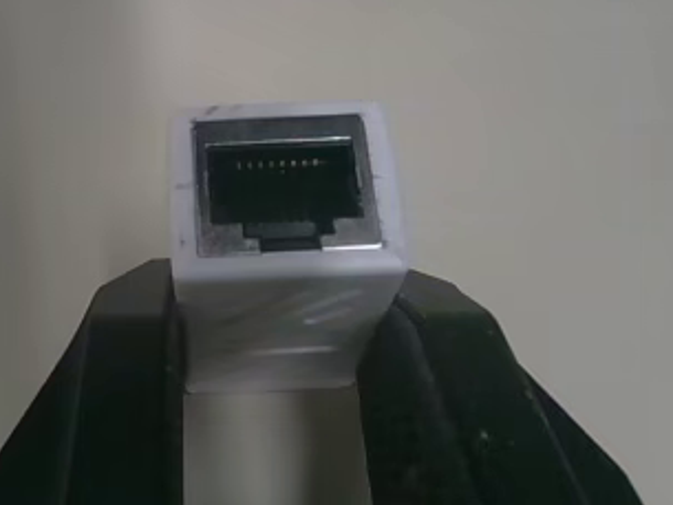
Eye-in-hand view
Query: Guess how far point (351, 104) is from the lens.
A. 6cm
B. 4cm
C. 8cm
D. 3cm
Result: C
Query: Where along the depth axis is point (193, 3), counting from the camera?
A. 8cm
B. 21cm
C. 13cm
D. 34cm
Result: C
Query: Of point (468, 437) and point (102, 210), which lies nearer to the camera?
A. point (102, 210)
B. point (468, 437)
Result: B
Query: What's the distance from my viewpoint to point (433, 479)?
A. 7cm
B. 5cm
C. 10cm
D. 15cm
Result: A
